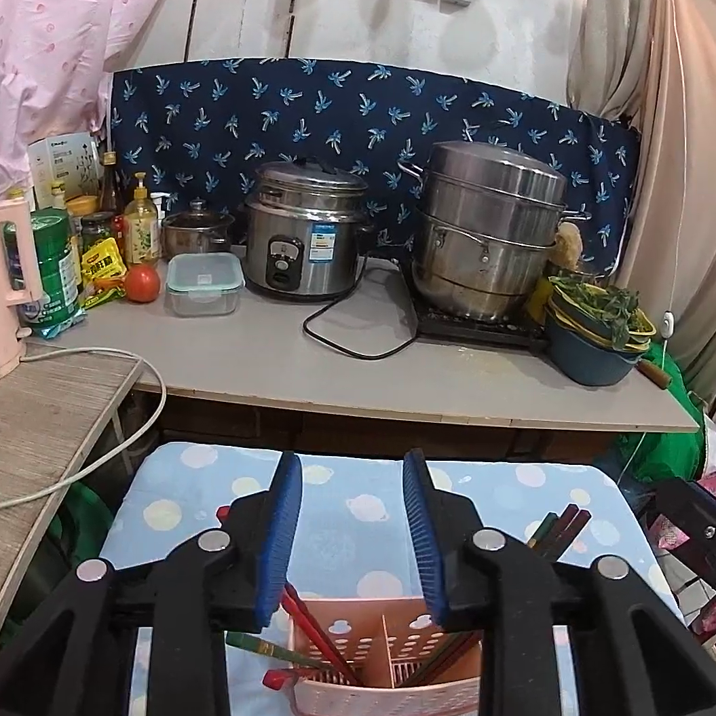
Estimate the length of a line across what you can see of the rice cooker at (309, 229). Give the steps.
Actual span ≈ 22.9 cm
Endpoints: (247, 228), (361, 230)
Span in pixels = √((361 - 247)² + (230 - 228)²) = 114 px
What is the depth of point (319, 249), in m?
0.782
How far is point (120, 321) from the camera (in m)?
0.692
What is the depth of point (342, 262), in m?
0.837
